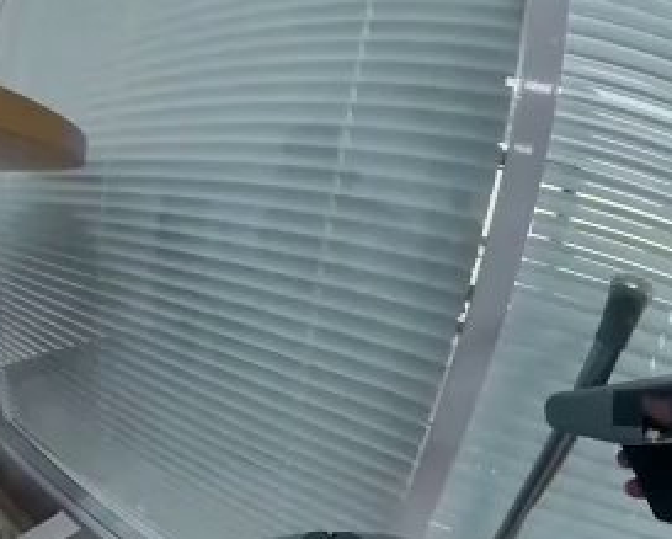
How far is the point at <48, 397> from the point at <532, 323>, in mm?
roughly 810mm
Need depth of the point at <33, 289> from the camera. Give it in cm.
roughly 55.9cm
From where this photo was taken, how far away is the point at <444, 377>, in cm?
roughly 31.9cm
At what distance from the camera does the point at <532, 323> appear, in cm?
roughly 29.1cm
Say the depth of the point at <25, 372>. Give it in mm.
roughly 608mm
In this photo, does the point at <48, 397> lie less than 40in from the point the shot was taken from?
yes
